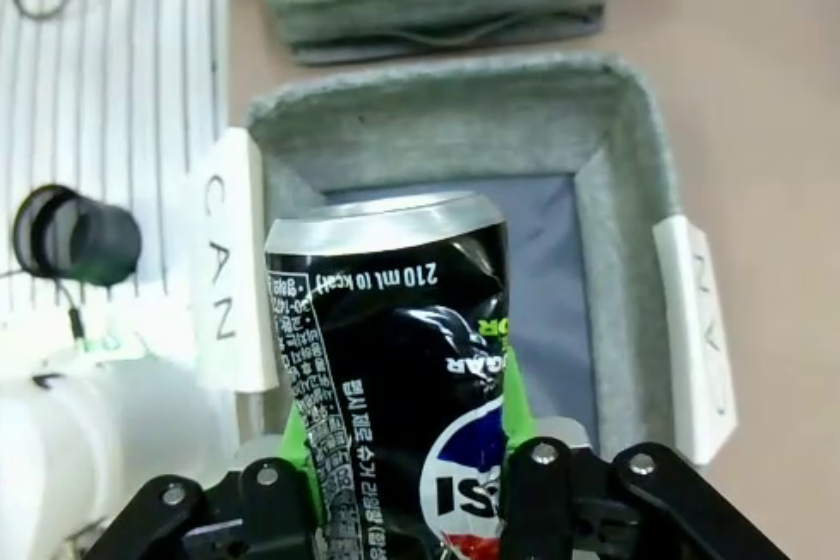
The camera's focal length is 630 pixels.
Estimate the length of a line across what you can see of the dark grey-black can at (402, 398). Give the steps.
Real size ≈ 4.3 cm
Endpoints: (299, 413), (518, 383)
Apparent size = sqrt((518 - 299)^2 + (413 - 383)^2) = 221 px
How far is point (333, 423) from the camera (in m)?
0.112
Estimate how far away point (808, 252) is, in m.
0.379
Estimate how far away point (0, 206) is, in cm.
58.3
